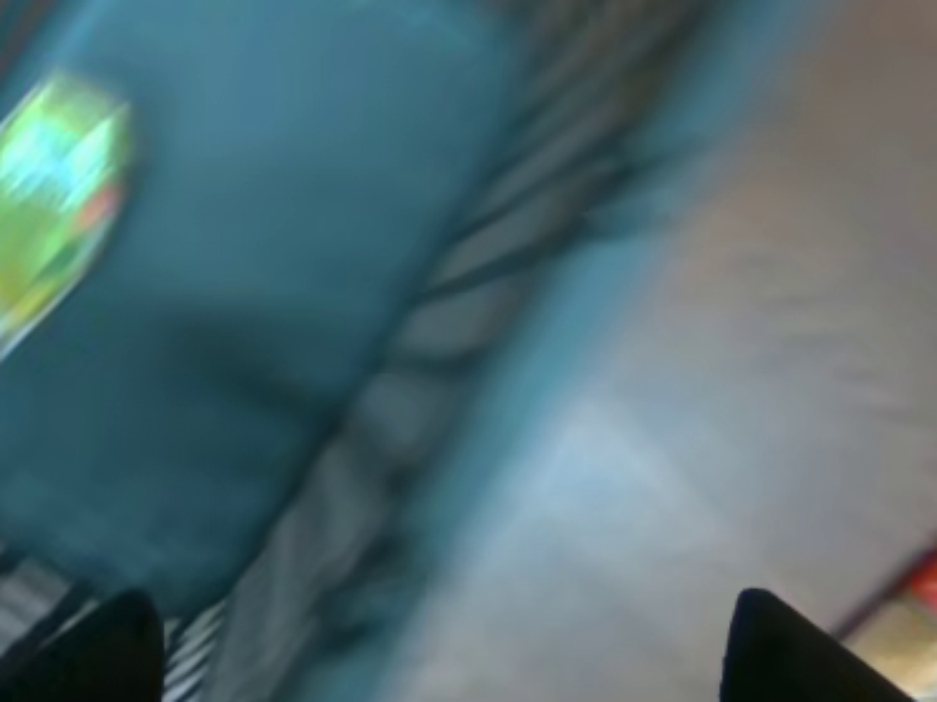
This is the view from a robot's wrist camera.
What's the distance between the gripper's fingertips and the green packet at (8, 251)? A rough figure will do. Answer in a sentence. Answer: It measures 40 centimeters.
